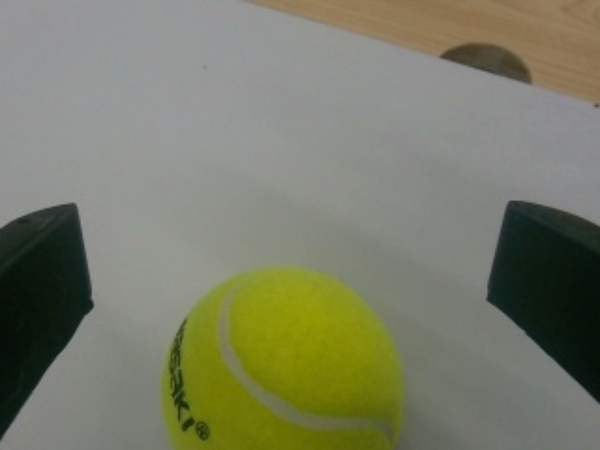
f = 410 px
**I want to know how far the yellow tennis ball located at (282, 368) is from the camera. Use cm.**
8.8 centimetres.

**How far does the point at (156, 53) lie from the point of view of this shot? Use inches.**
8.7 inches.

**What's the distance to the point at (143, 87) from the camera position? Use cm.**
21.1 centimetres.

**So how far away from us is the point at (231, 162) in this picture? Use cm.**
18.8 centimetres.

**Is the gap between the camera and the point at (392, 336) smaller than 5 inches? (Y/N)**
N.

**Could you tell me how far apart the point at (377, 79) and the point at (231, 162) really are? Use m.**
0.083 metres.

